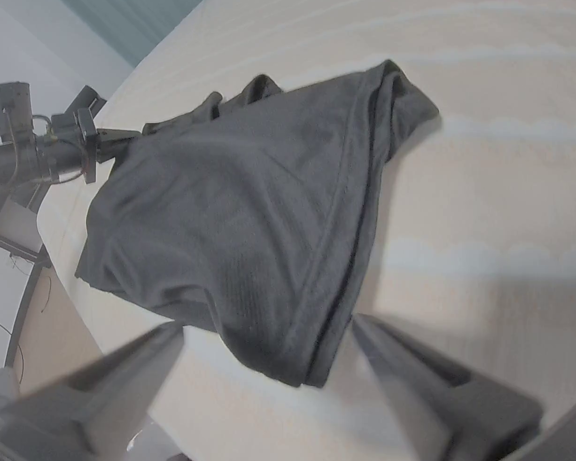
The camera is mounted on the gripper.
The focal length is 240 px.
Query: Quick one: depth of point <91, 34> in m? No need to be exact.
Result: I'd say 1.33 m.
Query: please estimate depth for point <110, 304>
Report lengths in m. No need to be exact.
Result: About 0.20 m.
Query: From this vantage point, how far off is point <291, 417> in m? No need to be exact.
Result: Roughly 0.11 m from the viewpoint.
